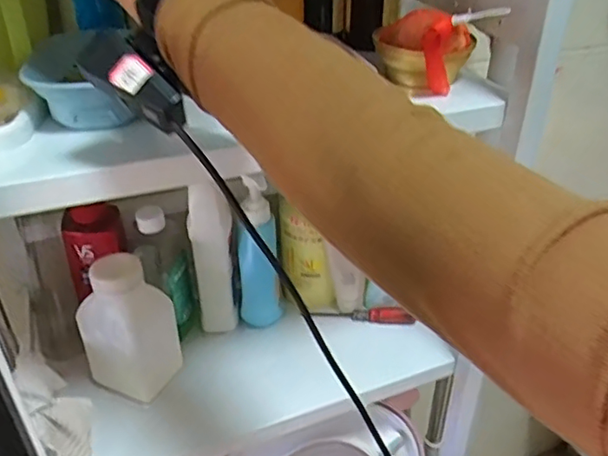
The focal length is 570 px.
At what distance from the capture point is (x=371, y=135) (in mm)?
263

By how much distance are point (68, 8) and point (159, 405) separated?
1.373 ft

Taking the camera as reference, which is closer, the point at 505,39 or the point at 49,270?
the point at 505,39

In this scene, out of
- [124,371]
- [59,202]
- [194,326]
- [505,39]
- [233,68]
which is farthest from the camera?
[194,326]

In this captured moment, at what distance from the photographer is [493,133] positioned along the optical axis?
0.539 metres

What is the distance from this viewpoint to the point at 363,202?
0.251 meters

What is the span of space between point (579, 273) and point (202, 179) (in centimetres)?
48.7

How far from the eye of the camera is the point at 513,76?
50.4cm

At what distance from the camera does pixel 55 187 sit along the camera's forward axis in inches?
16.16

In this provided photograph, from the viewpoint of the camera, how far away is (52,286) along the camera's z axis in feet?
2.257

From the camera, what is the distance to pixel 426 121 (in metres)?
0.259

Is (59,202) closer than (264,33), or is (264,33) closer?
(264,33)

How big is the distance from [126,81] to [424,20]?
0.269m

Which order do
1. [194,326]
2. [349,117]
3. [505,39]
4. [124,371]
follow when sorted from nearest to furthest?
[349,117] < [505,39] < [124,371] < [194,326]

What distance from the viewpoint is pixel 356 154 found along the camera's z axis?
26.1cm

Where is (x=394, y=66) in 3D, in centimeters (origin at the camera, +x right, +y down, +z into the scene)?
(8.5, -15.3, 53.8)

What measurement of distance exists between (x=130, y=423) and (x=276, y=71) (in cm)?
47.1

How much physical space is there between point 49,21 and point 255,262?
33.2cm

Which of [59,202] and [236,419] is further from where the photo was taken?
[236,419]

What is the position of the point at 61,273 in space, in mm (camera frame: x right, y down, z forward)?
(-282, 53, 687)

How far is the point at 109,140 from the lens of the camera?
45.6 cm

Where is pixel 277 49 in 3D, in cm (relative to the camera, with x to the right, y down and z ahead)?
(-1.4, -9.5, 30.9)

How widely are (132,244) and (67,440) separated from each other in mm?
218
